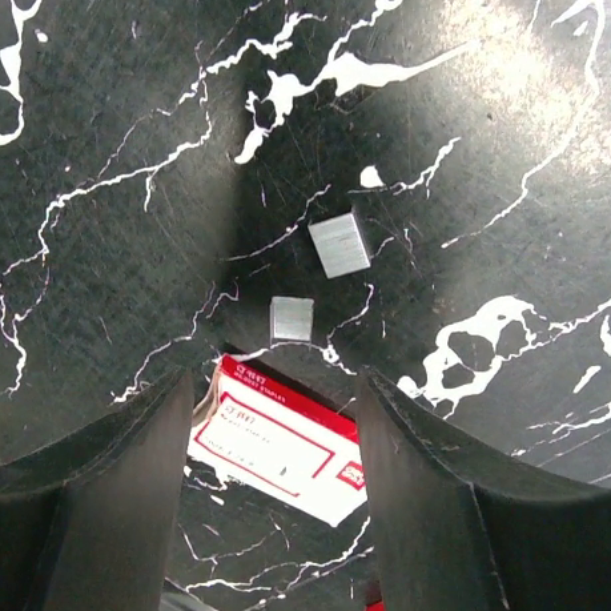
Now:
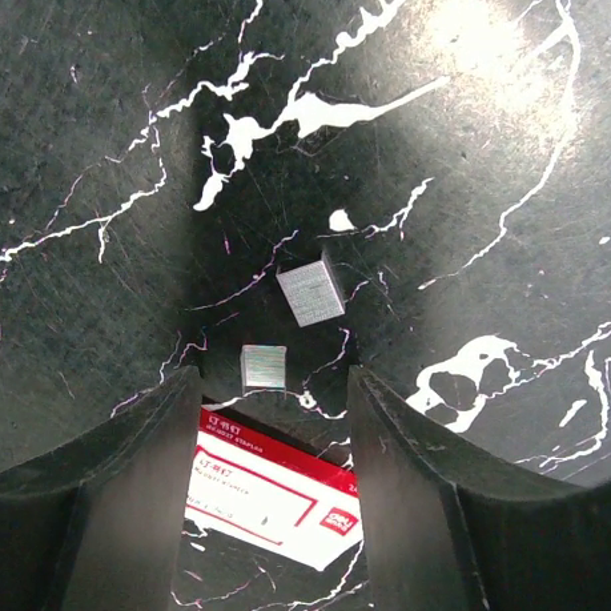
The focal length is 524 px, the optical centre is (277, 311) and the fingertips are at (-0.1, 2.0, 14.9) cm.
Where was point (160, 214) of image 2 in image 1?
[203, 166]
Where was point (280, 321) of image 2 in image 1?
[309, 273]
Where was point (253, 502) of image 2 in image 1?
[273, 451]
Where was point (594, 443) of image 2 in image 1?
[607, 412]
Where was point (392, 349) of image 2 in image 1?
[413, 306]
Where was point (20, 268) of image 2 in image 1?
[72, 214]
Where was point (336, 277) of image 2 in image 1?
[364, 232]
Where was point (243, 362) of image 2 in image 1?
[272, 314]
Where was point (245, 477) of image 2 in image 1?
[267, 425]
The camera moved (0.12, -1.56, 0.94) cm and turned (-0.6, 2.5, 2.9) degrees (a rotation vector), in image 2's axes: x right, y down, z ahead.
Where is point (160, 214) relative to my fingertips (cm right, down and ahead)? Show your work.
Match in image 1: (203, 166)
Lens distortion: small
Corrected for the turn = (203, 166) rotated by (0.6, -2.5, -2.9) degrees = (172, 164)
Shift in y = 164 − 214 = -50 px
Pixels from centre = 164 − 311 = -147 px
Depth = (focal length × move down − pixels from centre × move ahead) / shift = (524 × (-1.56) − (-147) × 0.94) / (-50) = (-817.44 − (-138.18)) / (-50) = -679.26 / (-50) = 13.6 cm
Right of the camera = (x − centre x) × depth / focal length = (160 − 277) × 13.6 / 524 = -3.0 cm
Down from the camera = (y − centre y) × depth / focal length = (214 − 311) × 13.6 / 524 = -2.5 cm
Offset = (right, down, depth) − fingertips = (-3.0, -2.5, 13.6) − (-0.1, 2.0, 14.9) = (-2.9, -4.5, -1.3) cm
If I closed now, would that point be between the fingertips? no
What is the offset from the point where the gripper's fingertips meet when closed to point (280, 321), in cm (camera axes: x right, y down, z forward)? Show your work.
Match in image 1: (309, 273)
Lens distortion: small
Corrected for the turn = (309, 273) rotated by (0.6, -2.5, -2.9) degrees = (284, 267)
Shift in y = 267 − 321 = -54 px
Pixels from centre = 267 − 311 = -44 px
Depth = (focal length × move down − pixels from centre × move ahead) / shift = (524 × (-1.56) − (-44) × 0.94) / (-54) = (-817.44 − (-41.36)) / (-54) = -776.08 / (-54) = 14.4 cm
Right of the camera = (x − centre x) × depth / focal length = (280 − 277) × 14.4 / 524 = 0.1 cm
Down from the camera = (y − centre y) × depth / focal length = (321 − 311) × 14.4 / 524 = 0.3 cm
Offset = (right, down, depth) − fingertips = (0.1, 0.3, 14.4) − (-0.1, 2.0, 14.9) = (0.2, -1.7, -0.5) cm
If I closed now, would that point be between the fingertips? maybe
